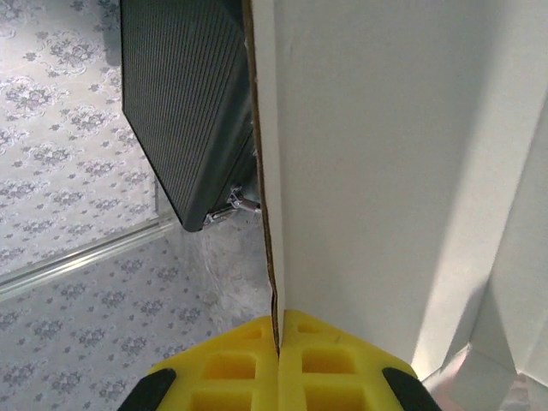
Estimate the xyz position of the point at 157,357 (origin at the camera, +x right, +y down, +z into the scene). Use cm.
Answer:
(-24.9, 32.2, 70.5)

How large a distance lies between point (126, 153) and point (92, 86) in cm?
16.2

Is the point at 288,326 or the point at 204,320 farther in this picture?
the point at 204,320

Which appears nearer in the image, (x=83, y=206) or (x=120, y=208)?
(x=83, y=206)

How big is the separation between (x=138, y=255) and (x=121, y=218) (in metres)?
0.106

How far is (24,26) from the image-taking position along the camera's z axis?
1.261 ft

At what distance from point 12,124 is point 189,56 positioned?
0.378 metres

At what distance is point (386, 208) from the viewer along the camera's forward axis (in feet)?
0.414

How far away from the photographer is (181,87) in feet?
0.895

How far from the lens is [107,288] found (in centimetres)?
76.0

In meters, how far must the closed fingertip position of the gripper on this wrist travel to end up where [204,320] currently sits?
0.734

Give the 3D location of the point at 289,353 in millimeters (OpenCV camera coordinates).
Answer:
(3, 31, 70)

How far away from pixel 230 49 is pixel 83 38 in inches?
13.52

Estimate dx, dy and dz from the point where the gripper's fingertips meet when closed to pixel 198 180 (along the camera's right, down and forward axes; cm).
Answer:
(-7.4, -6.0, 22.3)

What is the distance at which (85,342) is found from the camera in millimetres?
689

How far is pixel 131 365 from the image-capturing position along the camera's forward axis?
68.5 cm

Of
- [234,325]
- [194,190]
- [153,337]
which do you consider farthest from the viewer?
[153,337]

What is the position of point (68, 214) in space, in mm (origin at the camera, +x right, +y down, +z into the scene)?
(-413, 17, 664)

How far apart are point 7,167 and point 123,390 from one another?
1.522ft

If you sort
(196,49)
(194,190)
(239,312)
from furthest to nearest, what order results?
(239,312), (194,190), (196,49)

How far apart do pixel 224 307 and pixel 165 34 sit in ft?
1.588

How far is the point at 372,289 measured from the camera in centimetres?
13.9

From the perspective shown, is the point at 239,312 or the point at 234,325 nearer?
the point at 239,312

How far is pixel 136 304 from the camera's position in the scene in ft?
2.483

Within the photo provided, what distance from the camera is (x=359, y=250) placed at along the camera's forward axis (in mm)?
126

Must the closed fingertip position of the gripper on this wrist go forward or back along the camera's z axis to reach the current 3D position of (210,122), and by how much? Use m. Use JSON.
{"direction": "forward", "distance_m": 0.159}

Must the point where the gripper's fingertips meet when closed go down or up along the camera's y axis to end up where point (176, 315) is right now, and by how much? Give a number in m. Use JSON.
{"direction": "down", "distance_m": 0.216}
